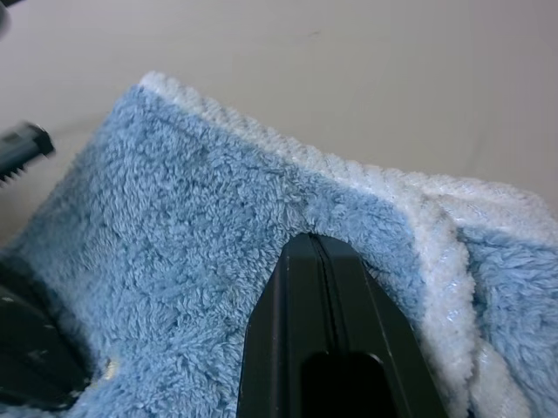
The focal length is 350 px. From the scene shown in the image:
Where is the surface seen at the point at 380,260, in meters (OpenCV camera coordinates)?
(0.027, 0.013, 0.087)

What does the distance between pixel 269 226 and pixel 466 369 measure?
56mm

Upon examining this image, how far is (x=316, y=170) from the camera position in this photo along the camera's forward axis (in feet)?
0.344

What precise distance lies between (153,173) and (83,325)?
0.048 m

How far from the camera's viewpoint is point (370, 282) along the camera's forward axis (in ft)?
0.241

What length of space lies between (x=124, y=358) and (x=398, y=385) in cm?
7.0

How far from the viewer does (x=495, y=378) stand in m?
0.069

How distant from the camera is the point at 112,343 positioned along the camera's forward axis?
0.304 ft

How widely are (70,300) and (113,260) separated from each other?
18mm

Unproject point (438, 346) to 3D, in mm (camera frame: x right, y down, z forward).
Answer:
(34, 29, 71)

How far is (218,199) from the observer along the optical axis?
0.326 ft

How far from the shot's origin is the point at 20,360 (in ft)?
0.294

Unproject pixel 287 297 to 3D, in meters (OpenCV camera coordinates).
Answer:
(0.002, 0.017, 0.066)

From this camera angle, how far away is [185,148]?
0.102 metres

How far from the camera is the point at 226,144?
0.104 metres

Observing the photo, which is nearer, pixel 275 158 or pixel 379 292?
pixel 379 292

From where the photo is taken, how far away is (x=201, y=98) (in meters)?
0.111

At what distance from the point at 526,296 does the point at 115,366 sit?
4.02 inches

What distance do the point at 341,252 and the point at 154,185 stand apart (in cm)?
5.6
